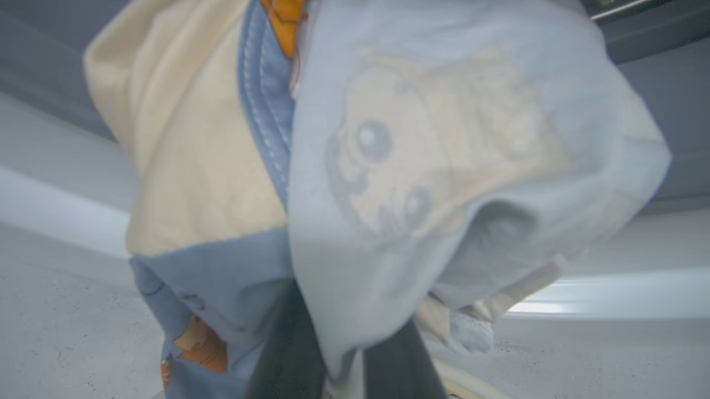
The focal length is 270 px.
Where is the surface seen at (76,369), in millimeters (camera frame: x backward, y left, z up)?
(-319, 339, -218)

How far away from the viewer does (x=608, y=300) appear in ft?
0.42

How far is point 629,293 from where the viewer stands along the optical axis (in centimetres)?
12.5

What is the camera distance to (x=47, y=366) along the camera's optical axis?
12.49 inches

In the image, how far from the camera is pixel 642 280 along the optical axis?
0.12 metres

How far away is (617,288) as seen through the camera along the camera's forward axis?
0.13 m

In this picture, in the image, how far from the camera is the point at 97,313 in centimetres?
35.4

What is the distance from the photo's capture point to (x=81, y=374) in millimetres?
318

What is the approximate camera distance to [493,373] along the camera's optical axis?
1.242 feet

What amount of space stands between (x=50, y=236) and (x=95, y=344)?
305 mm

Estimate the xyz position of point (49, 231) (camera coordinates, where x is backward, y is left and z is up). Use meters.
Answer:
(-0.140, 0.161, -0.020)

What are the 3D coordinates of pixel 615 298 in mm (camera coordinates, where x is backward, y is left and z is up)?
(-128, -128, -51)

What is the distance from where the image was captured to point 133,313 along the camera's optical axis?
1.188 ft
